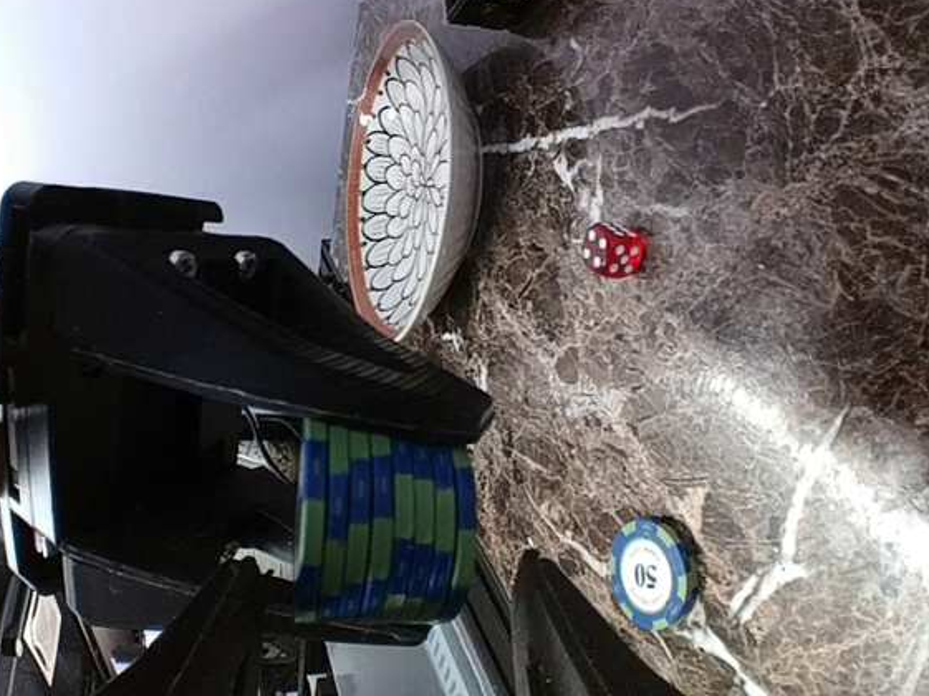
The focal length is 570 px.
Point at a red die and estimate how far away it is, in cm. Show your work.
Location: (611, 249)
Opposite edges: (605, 275), (620, 227)
Apparent size = sqrt((620 - 605)^2 + (275 - 227)^2) = 50 px
Real size: about 1.7 cm
Depth = focal length * real size / apparent size = 570 * 1.7 / 50 = 19.4 cm
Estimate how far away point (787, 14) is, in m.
0.117
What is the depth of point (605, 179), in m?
0.203
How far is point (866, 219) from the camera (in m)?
0.101
